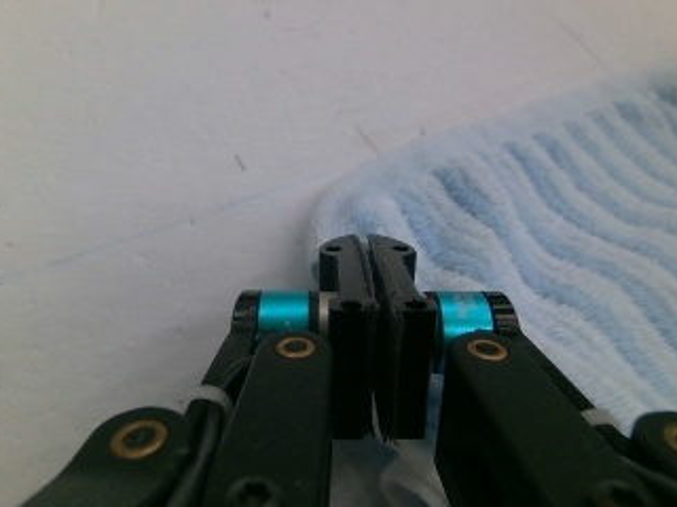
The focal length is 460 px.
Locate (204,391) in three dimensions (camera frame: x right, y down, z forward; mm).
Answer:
(-20, 20, 66)

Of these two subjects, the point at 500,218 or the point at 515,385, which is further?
the point at 500,218

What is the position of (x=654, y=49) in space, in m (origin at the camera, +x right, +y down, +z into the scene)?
(0.172, -0.111, 0.257)

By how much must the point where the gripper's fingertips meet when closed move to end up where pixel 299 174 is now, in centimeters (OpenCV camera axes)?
(-1.6, -3.1, 2.2)

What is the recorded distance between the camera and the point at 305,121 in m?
0.148

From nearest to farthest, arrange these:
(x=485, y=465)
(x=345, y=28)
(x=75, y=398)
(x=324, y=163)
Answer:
1. (x=485, y=465)
2. (x=75, y=398)
3. (x=324, y=163)
4. (x=345, y=28)

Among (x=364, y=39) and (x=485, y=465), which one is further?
(x=364, y=39)

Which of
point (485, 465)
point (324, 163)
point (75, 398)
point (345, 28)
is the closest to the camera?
point (485, 465)

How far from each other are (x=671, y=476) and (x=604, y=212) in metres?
0.136

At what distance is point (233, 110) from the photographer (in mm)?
140

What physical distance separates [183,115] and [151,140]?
0.046ft

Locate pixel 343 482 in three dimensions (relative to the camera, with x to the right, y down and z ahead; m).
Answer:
(0.001, 0.041, 0.083)

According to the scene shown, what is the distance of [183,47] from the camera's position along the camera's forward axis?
148mm

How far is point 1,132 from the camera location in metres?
0.113

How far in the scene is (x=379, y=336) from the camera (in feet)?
0.271

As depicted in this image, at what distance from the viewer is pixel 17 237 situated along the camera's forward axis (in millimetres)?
101

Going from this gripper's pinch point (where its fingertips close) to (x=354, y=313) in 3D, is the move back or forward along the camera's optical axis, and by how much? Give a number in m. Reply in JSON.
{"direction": "back", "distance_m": 0.035}

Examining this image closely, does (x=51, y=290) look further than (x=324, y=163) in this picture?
No

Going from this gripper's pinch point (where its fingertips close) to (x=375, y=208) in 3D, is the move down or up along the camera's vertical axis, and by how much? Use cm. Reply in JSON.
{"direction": "up", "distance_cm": 2.0}

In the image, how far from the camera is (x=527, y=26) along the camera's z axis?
22.6cm

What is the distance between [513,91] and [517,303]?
10.9 centimetres

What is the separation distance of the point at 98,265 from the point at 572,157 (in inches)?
6.66

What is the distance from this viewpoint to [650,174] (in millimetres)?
190

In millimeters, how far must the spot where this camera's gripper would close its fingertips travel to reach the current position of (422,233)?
26

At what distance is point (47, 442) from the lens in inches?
3.31

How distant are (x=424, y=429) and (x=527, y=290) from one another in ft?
0.208

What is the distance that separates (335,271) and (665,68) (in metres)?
0.236
